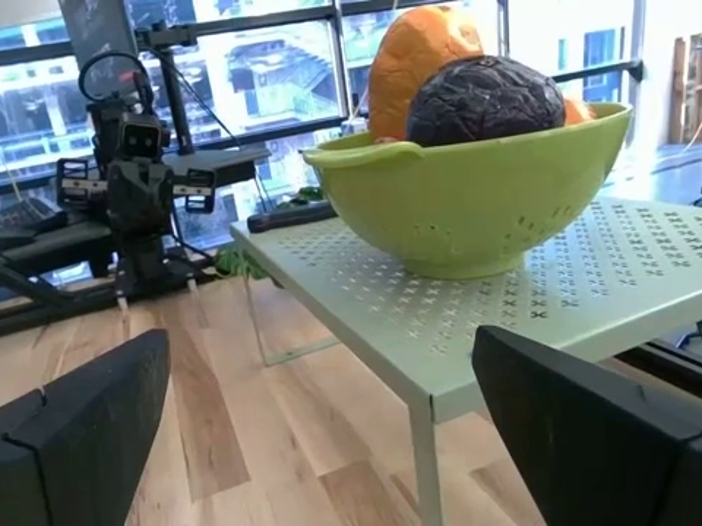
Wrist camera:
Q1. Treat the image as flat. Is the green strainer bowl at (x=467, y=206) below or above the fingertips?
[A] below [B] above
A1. B

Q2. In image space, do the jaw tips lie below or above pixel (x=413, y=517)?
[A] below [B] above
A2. B

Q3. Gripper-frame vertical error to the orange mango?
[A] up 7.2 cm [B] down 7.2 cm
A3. A

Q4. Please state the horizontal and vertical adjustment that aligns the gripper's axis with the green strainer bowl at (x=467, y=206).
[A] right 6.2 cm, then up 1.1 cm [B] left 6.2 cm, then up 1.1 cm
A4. A

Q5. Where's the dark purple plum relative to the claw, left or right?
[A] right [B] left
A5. A

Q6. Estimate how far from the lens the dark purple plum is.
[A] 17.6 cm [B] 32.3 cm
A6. A

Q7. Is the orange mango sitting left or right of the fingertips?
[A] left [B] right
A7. B

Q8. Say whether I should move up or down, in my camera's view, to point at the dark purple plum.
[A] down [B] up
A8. B

